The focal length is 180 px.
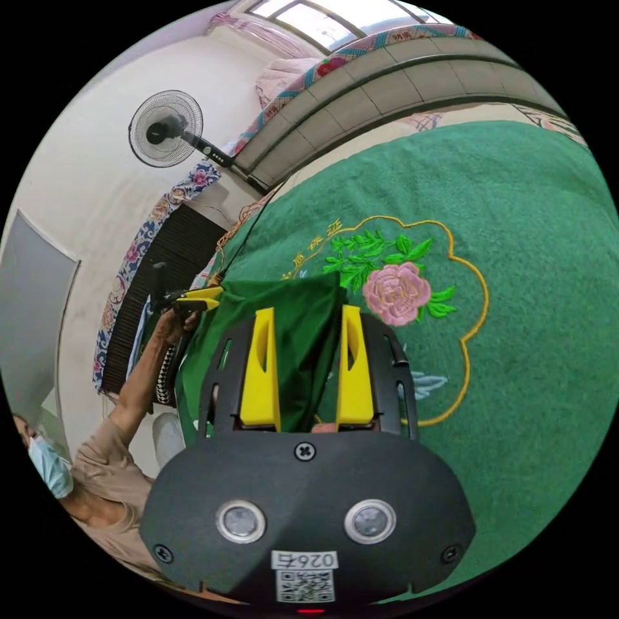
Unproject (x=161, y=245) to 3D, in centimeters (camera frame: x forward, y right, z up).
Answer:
(115.0, -122.5, 56.0)

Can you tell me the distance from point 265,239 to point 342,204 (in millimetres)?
354

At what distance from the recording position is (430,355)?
15.1 centimetres

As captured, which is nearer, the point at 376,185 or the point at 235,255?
the point at 376,185

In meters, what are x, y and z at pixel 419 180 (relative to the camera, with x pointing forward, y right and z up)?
(0.226, 0.190, 0.227)

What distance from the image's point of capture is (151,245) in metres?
1.092

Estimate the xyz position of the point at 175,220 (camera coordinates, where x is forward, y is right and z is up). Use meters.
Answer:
(1.189, -1.153, 0.797)

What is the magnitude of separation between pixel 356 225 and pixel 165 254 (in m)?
1.596

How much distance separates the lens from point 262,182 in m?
1.372

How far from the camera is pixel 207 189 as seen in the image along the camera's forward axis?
4.658 ft

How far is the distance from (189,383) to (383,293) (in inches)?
21.97

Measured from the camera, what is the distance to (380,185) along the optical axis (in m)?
0.288

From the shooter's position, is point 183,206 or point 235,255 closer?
point 235,255

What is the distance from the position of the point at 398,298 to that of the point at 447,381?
108 millimetres

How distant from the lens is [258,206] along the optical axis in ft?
3.329

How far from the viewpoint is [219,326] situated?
1.630ft

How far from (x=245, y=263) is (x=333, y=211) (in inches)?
16.64

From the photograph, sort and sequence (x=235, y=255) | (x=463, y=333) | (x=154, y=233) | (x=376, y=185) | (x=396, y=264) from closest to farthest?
1. (x=463, y=333)
2. (x=396, y=264)
3. (x=376, y=185)
4. (x=235, y=255)
5. (x=154, y=233)

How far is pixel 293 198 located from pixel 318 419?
650 mm

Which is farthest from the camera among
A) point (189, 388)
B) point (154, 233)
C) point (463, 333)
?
point (154, 233)

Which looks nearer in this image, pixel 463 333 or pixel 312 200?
pixel 463 333

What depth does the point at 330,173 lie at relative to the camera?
45.0cm

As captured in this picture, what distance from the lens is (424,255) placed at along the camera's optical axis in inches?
7.48
